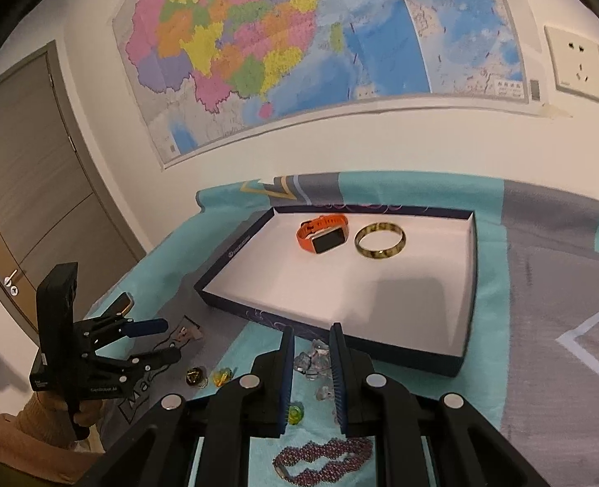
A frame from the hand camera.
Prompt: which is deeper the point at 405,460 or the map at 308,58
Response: the map at 308,58

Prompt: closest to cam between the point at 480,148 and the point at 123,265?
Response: the point at 480,148

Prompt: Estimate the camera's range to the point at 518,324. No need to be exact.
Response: approximately 0.15 m

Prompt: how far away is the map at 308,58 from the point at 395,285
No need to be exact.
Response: approximately 0.34 m

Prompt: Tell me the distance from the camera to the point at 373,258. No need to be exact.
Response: approximately 0.27 m

